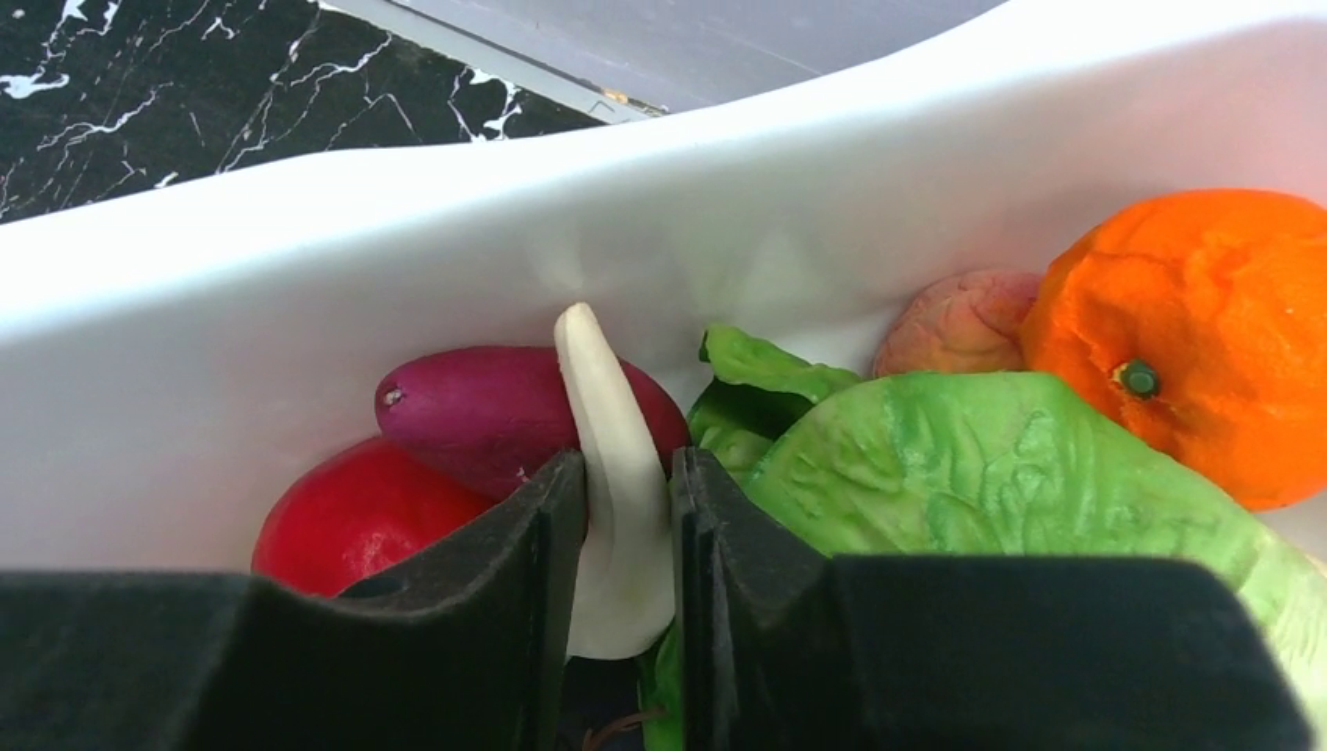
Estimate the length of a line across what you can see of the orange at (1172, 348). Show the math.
Real size ≈ 5.4 cm
Opposite edges: (1172, 194), (1172, 454)
Size in the image = 454 - 194 = 260 px
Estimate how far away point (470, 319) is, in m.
0.132
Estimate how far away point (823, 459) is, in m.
0.131
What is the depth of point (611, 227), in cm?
12.2
